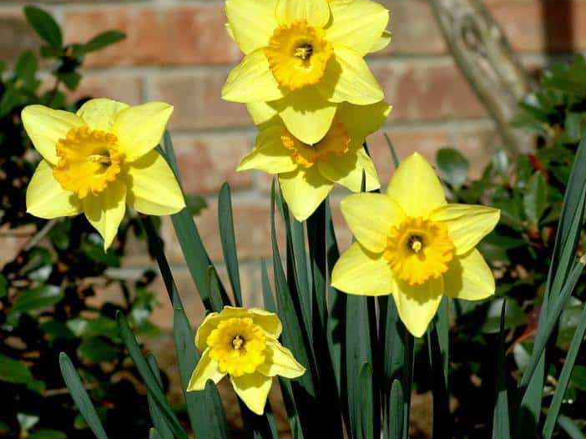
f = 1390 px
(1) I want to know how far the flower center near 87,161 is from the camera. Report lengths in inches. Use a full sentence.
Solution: The camera is separated from the flower center near 87,161 by 28.7in.
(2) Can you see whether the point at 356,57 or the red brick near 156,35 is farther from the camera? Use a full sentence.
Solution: Seen from the camera, of the point at 356,57 and the red brick near 156,35 the further one is the red brick near 156,35.
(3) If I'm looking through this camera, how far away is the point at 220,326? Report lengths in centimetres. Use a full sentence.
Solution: The depth of the point at 220,326 is 74.1cm.
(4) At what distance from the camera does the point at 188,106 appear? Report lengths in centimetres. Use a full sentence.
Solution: The distance from the camera to the point at 188,106 is 161.0cm.
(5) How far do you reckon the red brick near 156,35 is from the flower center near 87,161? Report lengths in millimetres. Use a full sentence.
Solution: A string stretched from the red brick near 156,35 to the flower center near 87,161 would measure 881mm.
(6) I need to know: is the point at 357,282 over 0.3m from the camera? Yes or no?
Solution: yes
